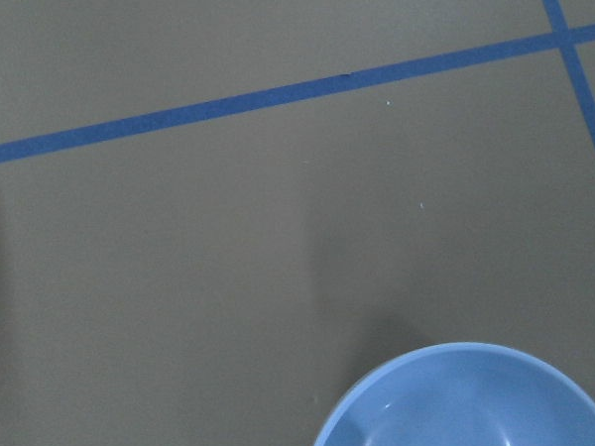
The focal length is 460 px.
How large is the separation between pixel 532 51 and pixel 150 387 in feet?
0.93

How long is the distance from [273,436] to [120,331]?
9.4cm

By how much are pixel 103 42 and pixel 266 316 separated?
0.17m

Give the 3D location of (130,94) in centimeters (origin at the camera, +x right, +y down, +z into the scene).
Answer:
(-9.1, -7.0, 25.1)

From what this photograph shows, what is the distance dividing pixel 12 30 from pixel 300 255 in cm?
20.0

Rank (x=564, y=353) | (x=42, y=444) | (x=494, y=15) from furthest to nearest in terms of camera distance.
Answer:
(x=494, y=15)
(x=564, y=353)
(x=42, y=444)

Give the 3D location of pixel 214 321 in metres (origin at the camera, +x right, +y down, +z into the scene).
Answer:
(-0.043, 0.051, 0.238)

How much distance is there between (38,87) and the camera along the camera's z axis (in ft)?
0.81

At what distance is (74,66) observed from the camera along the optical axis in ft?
0.82

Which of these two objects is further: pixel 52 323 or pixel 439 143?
pixel 439 143

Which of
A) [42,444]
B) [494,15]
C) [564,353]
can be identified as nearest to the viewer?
[42,444]

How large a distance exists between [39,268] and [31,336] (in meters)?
0.03

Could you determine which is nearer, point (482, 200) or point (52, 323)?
point (52, 323)

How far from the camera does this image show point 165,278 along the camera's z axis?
0.783ft

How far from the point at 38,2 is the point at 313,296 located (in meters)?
0.22

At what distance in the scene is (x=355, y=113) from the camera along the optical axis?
25.9cm

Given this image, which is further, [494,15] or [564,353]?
[494,15]

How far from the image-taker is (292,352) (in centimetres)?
23.8

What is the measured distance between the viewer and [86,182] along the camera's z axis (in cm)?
24.3

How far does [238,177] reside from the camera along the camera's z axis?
0.25 meters

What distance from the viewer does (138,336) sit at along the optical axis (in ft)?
0.77

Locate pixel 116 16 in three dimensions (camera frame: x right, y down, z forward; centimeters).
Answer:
(-10.1, -11.5, 25.7)

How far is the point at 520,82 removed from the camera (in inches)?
10.57
